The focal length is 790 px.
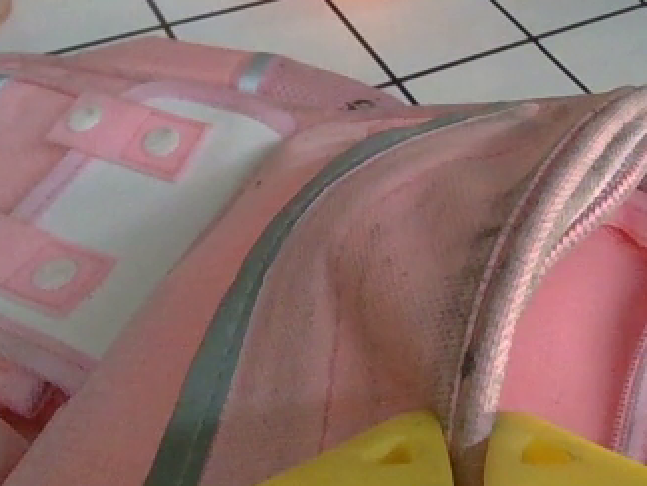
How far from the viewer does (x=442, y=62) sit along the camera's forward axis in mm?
458

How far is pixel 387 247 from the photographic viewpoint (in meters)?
0.120

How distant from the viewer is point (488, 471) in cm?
7.7

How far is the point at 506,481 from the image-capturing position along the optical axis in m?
0.074

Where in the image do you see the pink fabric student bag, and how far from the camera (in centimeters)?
(305,265), 13.2 centimeters

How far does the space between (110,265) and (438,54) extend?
26.8cm

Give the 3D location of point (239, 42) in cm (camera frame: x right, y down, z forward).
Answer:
(-4.8, -11.7, 46.2)

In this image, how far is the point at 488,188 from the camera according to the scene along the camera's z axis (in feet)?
0.382

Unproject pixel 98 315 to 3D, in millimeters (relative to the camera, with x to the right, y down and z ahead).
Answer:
(-67, 21, 254)

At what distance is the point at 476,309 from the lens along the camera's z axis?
0.309 feet

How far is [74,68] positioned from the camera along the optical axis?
323 millimetres

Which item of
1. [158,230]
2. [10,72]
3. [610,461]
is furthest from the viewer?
[10,72]

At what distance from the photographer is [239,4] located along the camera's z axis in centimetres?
48.7

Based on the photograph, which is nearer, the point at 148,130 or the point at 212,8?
the point at 148,130

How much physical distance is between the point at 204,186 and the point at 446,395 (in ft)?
0.663

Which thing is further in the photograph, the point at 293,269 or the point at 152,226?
the point at 152,226

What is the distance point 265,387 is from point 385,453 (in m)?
0.039

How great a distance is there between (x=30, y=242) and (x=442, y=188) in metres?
0.186
